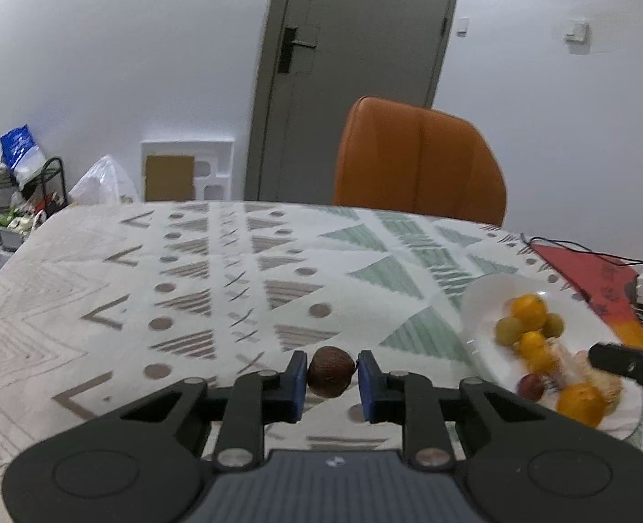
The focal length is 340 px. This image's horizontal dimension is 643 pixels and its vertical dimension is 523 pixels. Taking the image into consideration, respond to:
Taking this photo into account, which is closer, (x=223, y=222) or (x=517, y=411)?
(x=517, y=411)

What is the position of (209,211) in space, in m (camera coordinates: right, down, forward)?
(-0.138, -0.062, 0.397)

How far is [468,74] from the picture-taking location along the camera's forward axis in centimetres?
126.2

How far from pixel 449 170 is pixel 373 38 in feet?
3.350

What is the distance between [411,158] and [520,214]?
23.36 inches

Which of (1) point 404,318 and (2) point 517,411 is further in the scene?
(1) point 404,318

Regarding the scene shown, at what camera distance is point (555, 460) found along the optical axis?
0.153 ft

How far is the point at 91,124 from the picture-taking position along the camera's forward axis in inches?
49.07

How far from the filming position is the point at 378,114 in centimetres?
65.6

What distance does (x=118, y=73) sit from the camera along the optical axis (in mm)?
1163

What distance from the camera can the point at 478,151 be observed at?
74.4cm

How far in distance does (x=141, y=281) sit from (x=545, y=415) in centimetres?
29.3

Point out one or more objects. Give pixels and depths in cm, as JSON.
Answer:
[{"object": "patterned tablecloth", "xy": [201, 293], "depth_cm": 26.5}, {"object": "small brown fruit", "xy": [330, 372], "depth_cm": 12.8}]

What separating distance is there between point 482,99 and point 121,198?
160.4 cm

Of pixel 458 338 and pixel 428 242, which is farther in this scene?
pixel 428 242

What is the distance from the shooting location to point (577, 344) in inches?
10.38

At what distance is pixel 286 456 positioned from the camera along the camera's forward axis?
5.8cm

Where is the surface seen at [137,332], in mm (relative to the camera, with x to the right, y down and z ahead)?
(-133, 49, 214)
